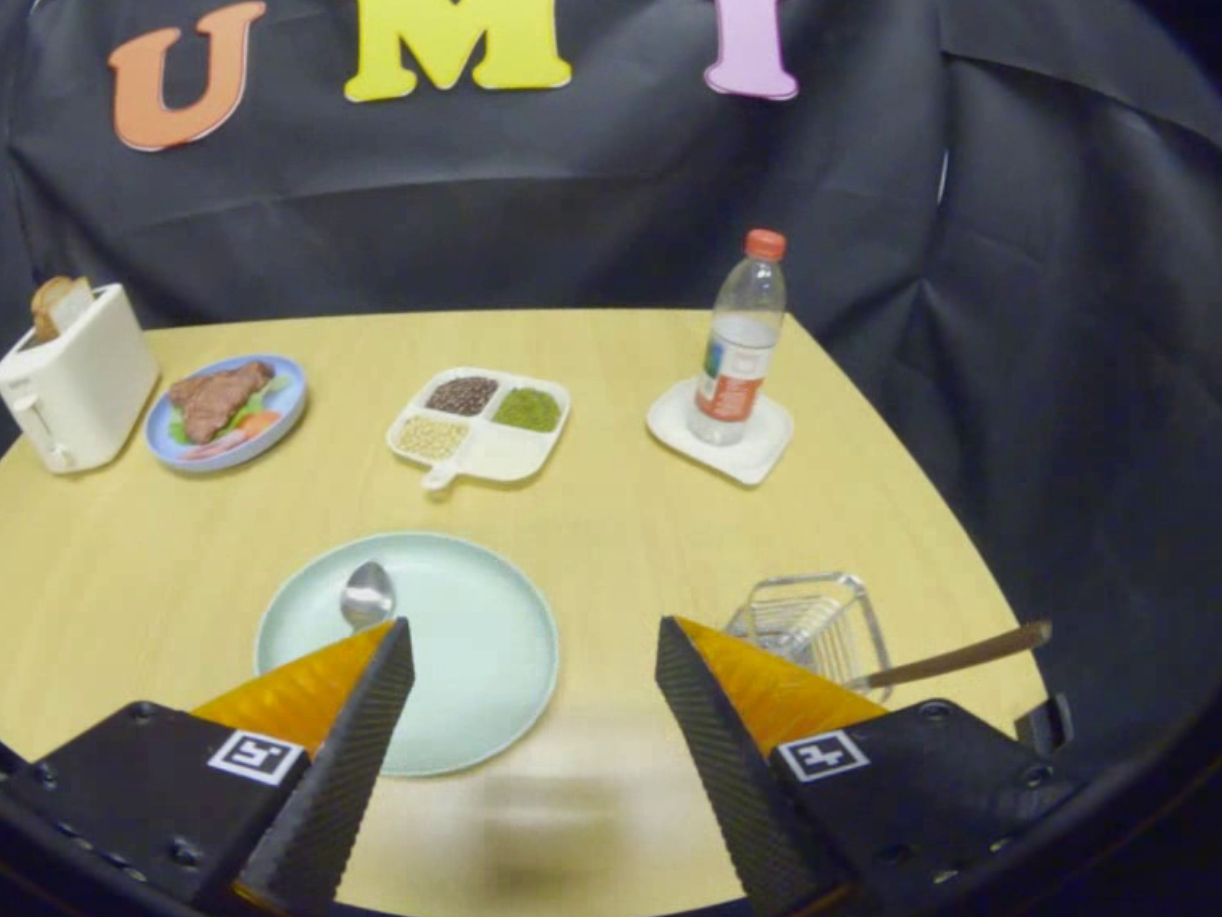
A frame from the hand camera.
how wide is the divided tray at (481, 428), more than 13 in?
No
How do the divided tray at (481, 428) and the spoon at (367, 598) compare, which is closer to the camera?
The spoon
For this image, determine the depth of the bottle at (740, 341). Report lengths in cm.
42.4 cm
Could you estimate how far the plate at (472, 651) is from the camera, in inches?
12.2 in
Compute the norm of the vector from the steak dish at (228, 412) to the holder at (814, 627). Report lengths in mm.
592 mm
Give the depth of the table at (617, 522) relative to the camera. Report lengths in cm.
42.1 cm
